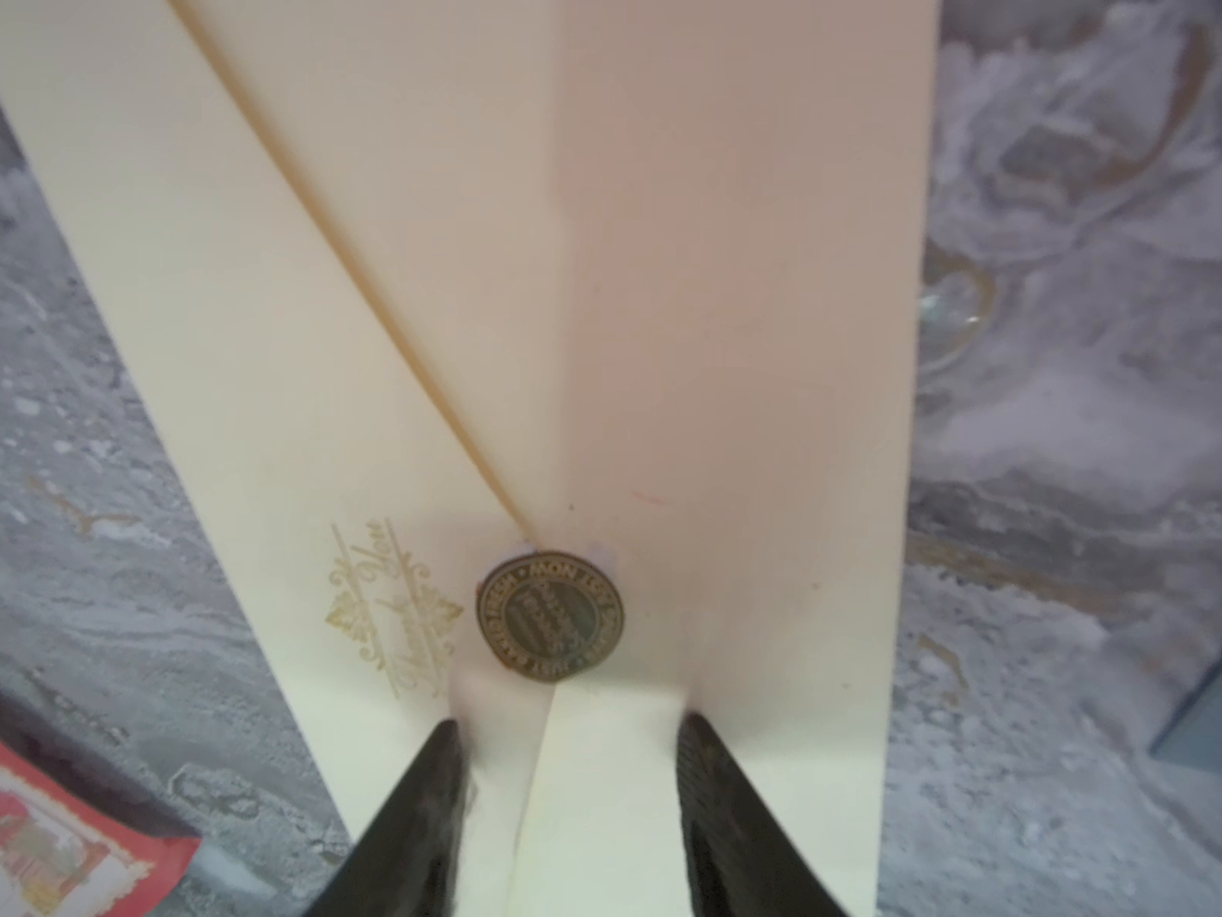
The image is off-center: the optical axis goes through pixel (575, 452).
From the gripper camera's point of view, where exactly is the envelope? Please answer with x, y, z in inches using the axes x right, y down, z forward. (-0.4, -0.9, 2.7)
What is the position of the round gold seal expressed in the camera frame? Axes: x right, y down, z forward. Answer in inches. (-0.1, 1.0, 3.4)
